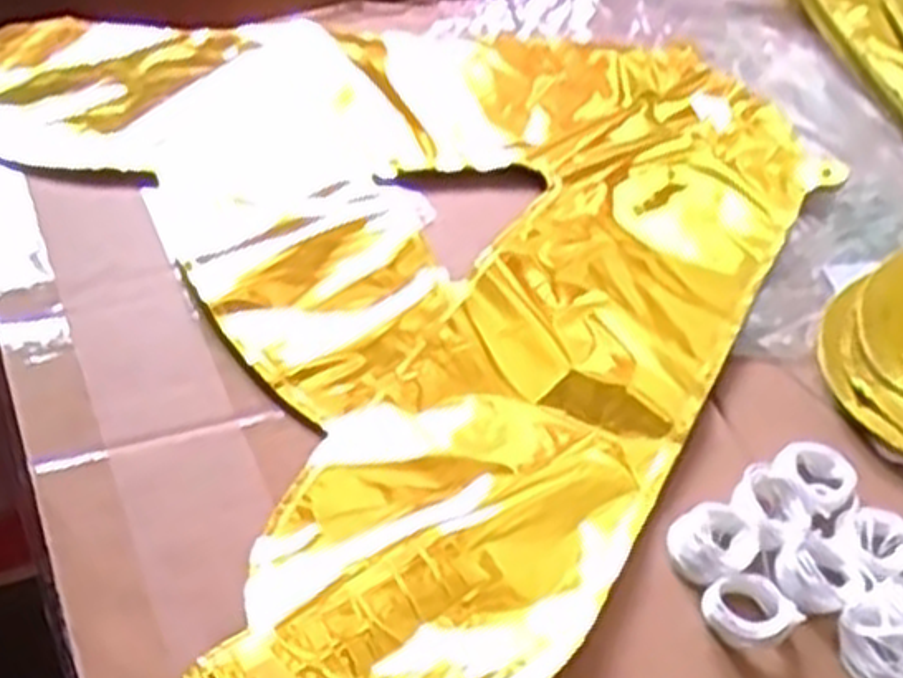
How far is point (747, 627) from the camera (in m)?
0.374
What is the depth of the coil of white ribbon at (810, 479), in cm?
41.4
